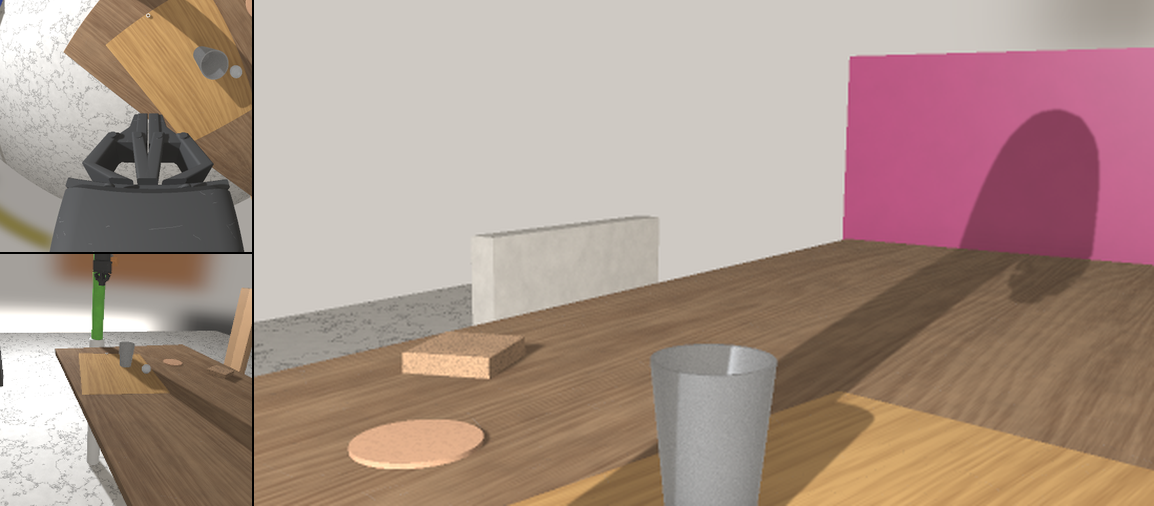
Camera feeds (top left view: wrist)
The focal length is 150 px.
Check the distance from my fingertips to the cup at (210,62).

35 cm

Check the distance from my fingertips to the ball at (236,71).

39 cm

